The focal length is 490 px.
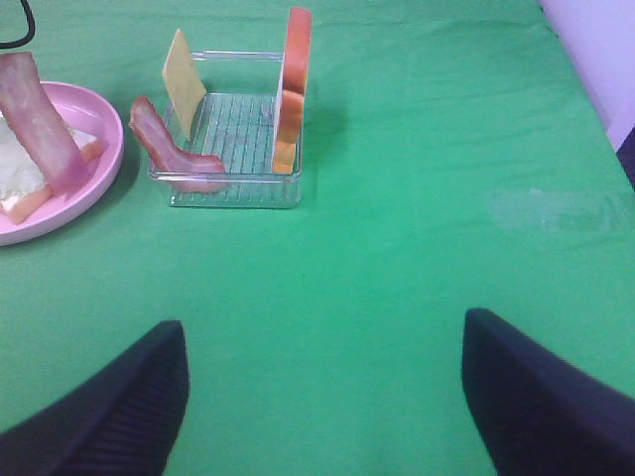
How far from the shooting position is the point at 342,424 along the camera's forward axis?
345 millimetres

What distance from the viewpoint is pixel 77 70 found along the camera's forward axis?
1.943 ft

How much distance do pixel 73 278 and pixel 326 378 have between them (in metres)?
0.224

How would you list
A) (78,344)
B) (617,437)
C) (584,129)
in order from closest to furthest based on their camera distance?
(617,437), (78,344), (584,129)

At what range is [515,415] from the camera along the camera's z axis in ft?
0.311

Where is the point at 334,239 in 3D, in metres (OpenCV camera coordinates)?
(0.016, 0.017, 0.445)

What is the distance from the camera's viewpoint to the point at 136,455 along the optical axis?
0.089m

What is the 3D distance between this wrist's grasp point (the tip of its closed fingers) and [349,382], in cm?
26.0

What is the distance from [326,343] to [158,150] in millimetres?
223

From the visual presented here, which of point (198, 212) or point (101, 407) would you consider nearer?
point (101, 407)

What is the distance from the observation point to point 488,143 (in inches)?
20.94

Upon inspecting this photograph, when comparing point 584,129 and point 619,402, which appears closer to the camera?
point 619,402

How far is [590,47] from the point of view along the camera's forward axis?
2.025 ft

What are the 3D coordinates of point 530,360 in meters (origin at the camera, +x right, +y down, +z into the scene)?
(0.039, 0.026, 0.092)

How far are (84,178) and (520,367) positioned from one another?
0.469m

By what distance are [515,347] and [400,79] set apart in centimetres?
54.3

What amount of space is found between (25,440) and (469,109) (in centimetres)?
56.3

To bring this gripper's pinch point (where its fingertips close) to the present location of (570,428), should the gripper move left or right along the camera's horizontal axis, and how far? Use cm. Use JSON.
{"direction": "right", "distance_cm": 3.8}

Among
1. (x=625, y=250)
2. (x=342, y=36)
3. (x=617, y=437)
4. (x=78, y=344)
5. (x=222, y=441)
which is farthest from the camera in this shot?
(x=342, y=36)

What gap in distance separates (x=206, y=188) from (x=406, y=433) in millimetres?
269

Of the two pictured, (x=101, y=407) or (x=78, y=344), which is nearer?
(x=101, y=407)

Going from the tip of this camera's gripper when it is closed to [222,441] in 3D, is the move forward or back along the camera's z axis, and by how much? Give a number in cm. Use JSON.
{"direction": "forward", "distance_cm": 21.6}

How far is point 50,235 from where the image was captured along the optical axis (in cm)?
44.0

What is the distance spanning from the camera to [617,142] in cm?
59.9

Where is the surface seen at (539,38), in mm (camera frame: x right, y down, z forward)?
(294, -242, 664)

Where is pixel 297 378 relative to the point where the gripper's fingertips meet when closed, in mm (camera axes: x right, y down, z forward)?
(-15, 85, 245)

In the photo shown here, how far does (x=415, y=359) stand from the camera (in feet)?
1.235
